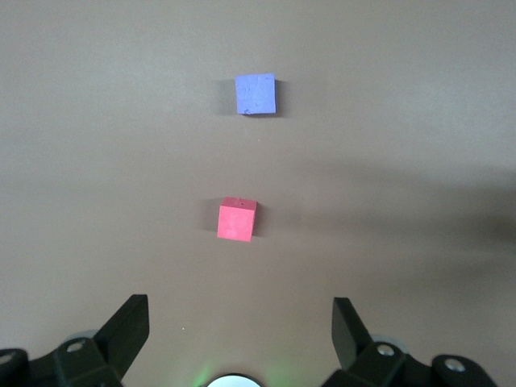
> What's the move from fingertips to the purple-blue block near [255, 88], per gripper axis? Give it in inches.
right: 0.1, up: 8.0, forward: 13.5
